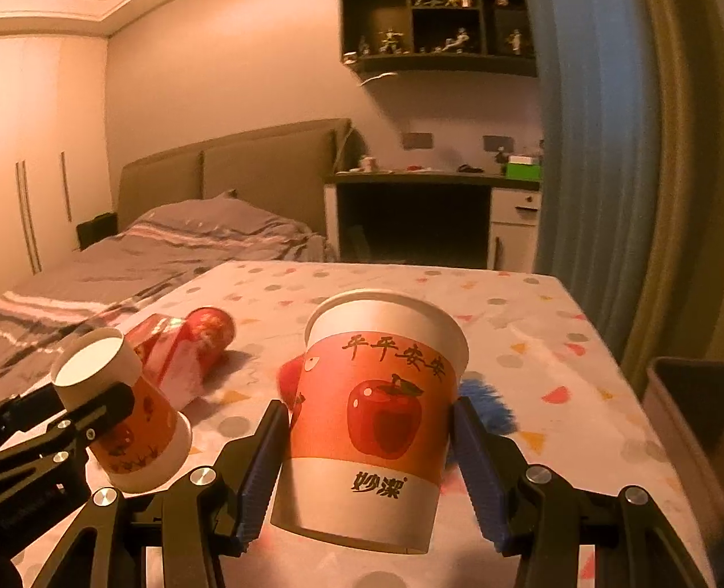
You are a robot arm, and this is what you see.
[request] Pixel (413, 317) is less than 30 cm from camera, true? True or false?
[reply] true
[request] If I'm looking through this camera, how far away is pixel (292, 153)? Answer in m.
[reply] 1.826 m
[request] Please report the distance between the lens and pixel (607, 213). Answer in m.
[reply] 0.648 m
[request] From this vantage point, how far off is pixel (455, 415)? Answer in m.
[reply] 0.109 m
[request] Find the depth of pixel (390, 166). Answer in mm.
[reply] 1974 mm
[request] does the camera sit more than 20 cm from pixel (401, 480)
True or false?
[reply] false
